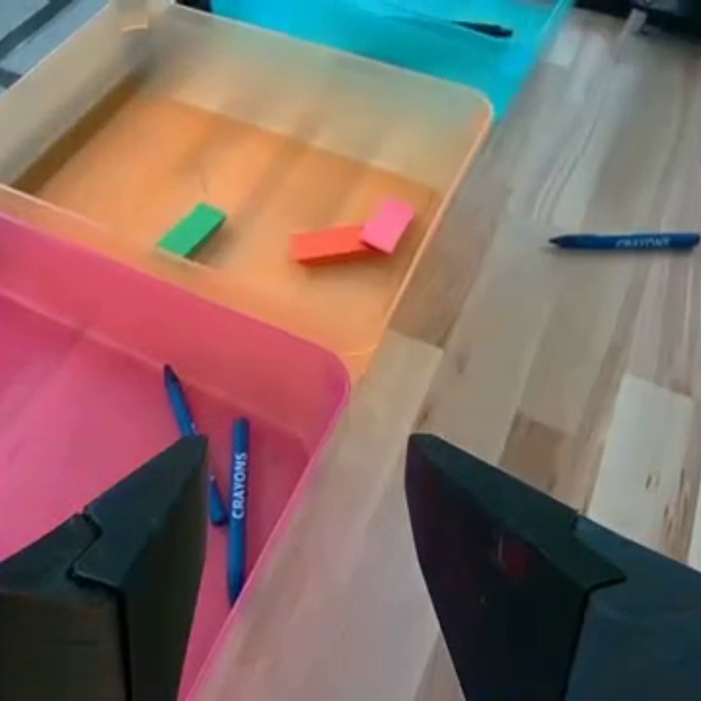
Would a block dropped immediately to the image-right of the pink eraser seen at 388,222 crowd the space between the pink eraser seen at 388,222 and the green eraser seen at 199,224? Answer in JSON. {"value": "no"}
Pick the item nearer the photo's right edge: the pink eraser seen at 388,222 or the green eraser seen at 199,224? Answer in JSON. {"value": "the pink eraser"}
